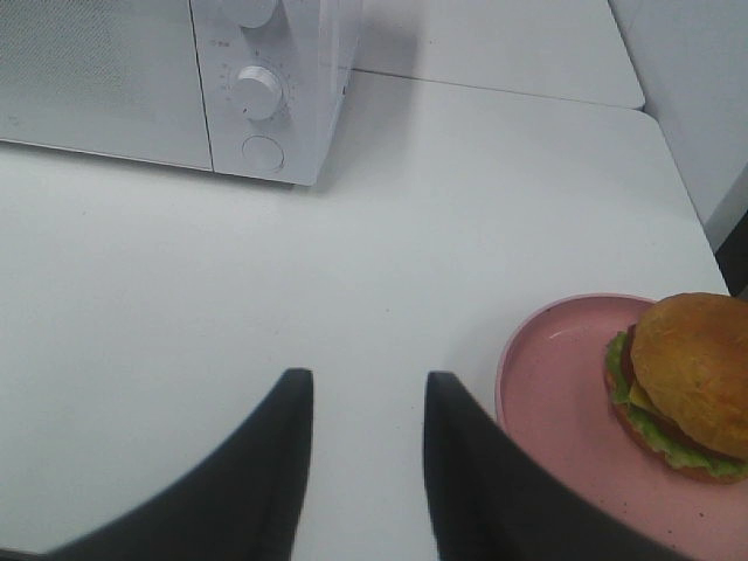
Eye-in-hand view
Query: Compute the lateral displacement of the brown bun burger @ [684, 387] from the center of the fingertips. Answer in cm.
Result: right by 17.3
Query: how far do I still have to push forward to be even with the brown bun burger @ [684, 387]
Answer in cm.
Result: 17.2
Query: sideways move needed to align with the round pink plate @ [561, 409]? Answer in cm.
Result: right by 12.8
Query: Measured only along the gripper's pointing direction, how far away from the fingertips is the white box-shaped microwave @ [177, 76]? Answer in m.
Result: 0.370
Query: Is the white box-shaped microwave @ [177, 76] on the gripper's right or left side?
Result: left
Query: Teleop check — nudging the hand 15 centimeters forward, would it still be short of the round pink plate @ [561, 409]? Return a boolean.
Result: true
